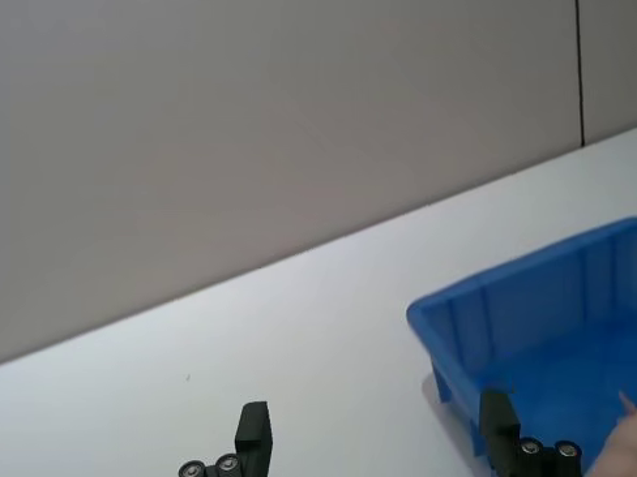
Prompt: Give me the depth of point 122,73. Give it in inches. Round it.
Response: Around 18 inches

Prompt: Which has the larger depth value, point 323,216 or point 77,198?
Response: Point 323,216

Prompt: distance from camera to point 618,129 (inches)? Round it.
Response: Around 24 inches

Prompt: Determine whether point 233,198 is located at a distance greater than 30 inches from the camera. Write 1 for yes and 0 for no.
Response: 0

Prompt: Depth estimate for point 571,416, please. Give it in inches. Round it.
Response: Around 11 inches

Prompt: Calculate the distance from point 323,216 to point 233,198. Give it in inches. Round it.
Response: Around 4 inches

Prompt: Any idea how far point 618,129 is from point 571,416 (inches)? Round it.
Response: Around 18 inches

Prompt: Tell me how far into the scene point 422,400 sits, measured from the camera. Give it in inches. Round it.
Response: Around 13 inches

